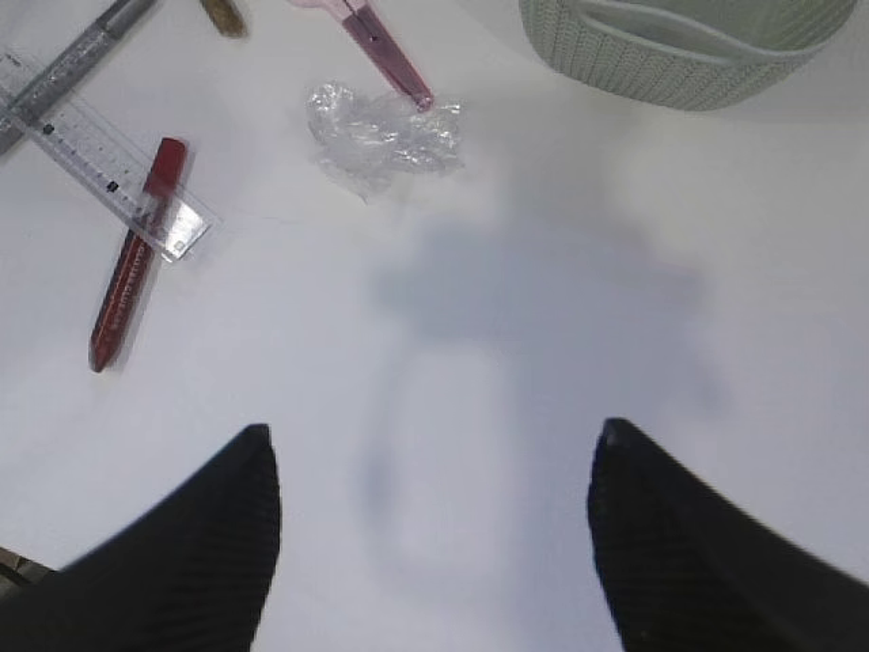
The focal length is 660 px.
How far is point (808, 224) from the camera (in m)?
0.360
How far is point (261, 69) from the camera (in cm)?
38.3
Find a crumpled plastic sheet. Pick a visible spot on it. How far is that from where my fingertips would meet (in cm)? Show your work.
Where the fingertips would meet: at (431, 440), depth ~ 12.1 cm
Crumpled plastic sheet: at (382, 129), depth ~ 37.4 cm
Forward = object depth - fingertip depth = 37.4 - 12.1 = 25.3 cm
Right of the fingertips ~ -3.0 cm
Down from the fingertips ~ -12.1 cm
Distance = sqrt(forward**2 + right**2 + down**2) = sqrt(25.3**2 + (-3.0)**2 + (-12.1)**2) = 28.2 cm
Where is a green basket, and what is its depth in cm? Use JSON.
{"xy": [679, 56], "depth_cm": 29.7}
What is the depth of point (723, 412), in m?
0.347
